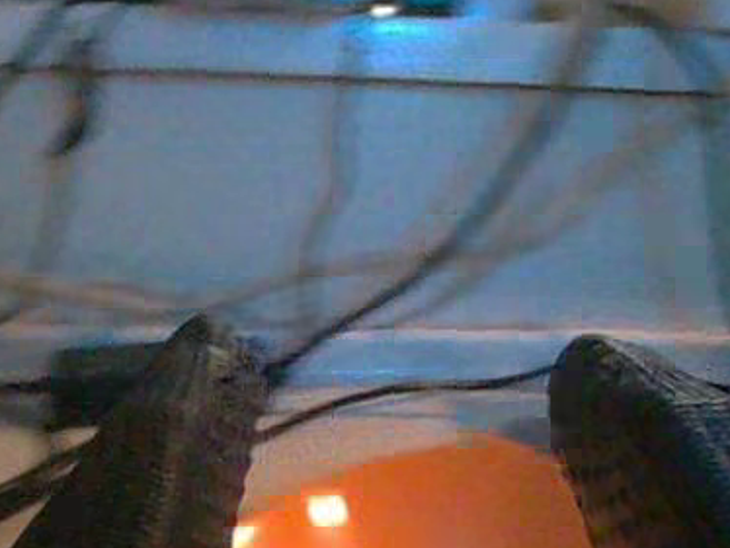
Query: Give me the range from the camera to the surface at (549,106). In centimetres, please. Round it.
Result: 49 centimetres
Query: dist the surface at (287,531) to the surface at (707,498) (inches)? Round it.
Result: 10 inches
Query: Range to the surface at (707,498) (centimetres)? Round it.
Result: 7 centimetres
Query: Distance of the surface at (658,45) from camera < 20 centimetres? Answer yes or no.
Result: no
